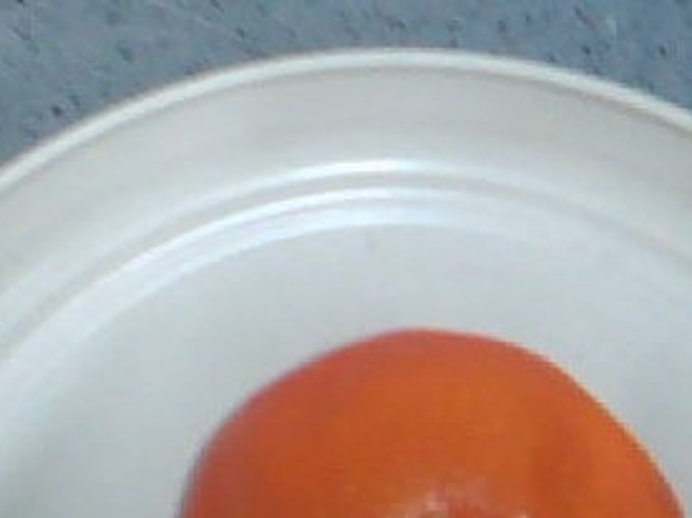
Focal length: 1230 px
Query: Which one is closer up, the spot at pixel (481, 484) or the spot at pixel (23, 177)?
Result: The spot at pixel (481, 484).
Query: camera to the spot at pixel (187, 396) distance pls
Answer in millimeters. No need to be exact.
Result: 211 millimeters.
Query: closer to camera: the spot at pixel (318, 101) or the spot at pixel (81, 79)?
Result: The spot at pixel (318, 101).
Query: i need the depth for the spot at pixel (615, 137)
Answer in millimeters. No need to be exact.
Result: 211 millimeters.
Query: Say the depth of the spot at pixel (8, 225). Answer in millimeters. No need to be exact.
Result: 207 millimeters.
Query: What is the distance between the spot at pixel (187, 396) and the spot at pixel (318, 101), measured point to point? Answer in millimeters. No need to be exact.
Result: 55 millimeters.
